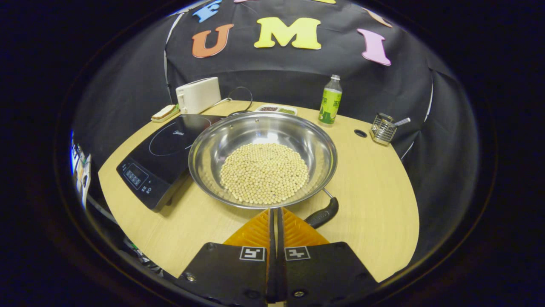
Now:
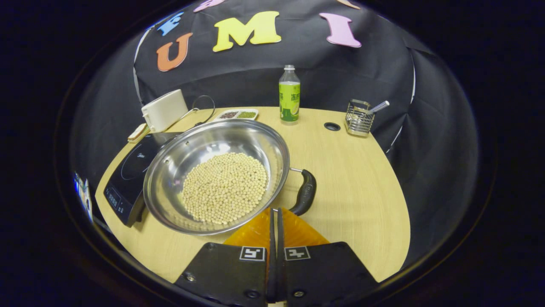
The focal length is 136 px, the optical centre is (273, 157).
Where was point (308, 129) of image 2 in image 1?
[341, 132]
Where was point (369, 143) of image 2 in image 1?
[389, 152]
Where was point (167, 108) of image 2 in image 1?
[203, 93]
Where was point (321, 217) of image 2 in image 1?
[360, 201]
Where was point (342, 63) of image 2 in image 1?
[371, 78]
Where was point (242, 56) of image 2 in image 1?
[282, 57]
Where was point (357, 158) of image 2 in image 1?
[381, 161]
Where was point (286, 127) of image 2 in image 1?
[324, 128]
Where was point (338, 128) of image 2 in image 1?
[365, 135]
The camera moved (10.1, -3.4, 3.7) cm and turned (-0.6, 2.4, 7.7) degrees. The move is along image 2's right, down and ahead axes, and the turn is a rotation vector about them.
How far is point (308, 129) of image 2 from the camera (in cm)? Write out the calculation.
Match in image 1: (341, 132)
Lens distortion: too large to triangulate
Depth by eye ≈ 40.4 cm
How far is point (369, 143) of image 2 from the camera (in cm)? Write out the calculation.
Match in image 1: (389, 152)
Lens distortion: too large to triangulate
Depth by eye ≈ 33.6 cm
